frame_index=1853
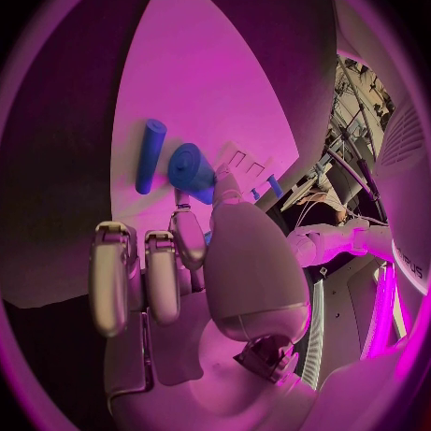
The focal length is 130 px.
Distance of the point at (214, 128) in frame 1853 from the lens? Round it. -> 4 in
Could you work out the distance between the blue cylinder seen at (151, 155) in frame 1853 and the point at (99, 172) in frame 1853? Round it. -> 2 in
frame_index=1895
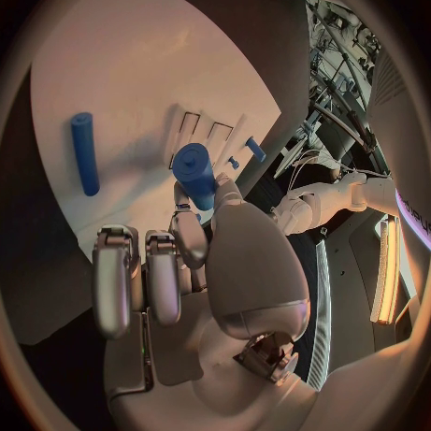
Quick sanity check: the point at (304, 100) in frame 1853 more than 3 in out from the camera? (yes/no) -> yes
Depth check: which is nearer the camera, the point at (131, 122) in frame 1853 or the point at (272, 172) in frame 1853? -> the point at (131, 122) in frame 1853
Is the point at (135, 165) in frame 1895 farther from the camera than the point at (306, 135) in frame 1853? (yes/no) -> no
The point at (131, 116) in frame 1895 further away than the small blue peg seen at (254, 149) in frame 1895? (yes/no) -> no
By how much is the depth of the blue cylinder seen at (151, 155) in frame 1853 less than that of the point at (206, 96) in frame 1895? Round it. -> 1 in
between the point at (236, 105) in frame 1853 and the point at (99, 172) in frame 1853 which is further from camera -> the point at (236, 105) in frame 1853
